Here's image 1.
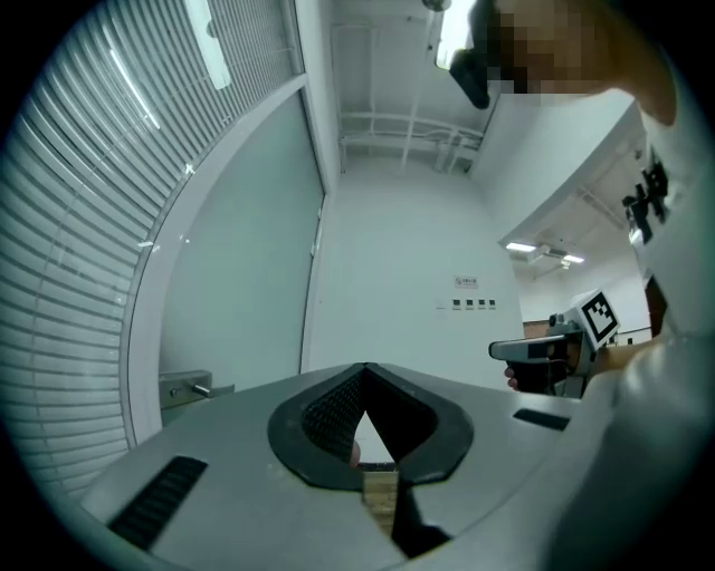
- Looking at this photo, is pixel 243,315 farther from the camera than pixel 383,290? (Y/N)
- N
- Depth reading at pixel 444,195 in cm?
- Around 173.5 centimetres
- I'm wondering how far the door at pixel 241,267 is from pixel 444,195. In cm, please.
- Around 212.8 centimetres
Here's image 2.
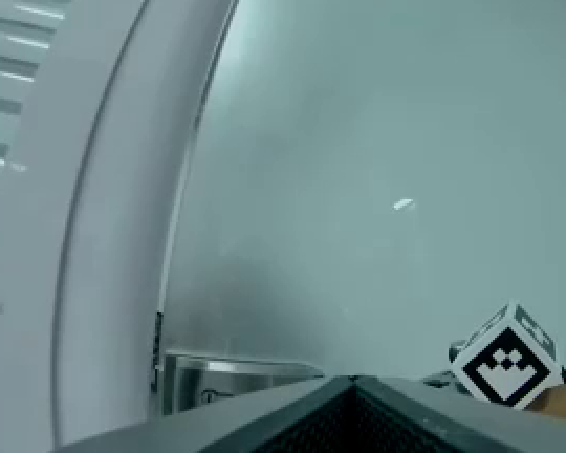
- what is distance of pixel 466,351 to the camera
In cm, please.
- Around 21.1 centimetres
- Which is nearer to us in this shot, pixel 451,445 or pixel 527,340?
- Pixel 451,445
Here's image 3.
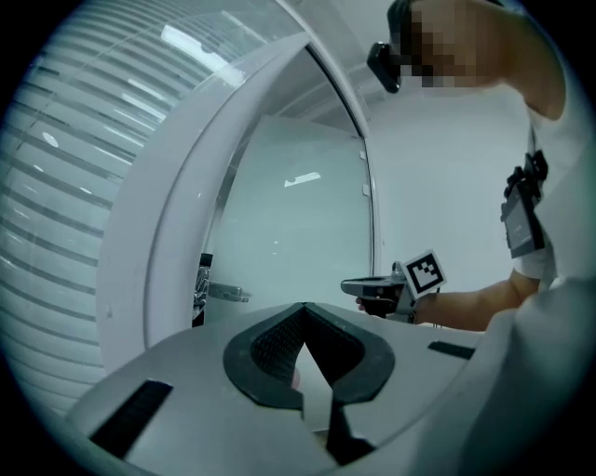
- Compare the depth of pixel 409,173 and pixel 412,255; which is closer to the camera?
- Pixel 412,255
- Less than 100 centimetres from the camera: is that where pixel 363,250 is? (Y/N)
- Y
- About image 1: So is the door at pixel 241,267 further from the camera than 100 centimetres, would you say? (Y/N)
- N
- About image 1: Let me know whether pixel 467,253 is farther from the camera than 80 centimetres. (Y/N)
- Y
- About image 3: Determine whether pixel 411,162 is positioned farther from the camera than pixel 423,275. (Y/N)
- Y
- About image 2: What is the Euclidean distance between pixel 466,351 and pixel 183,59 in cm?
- Around 28.0 centimetres
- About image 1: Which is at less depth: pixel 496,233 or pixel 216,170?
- Pixel 216,170
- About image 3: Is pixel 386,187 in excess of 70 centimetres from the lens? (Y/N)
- Y
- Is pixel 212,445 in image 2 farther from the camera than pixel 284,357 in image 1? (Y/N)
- N
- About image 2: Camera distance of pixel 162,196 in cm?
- Around 16.5 centimetres
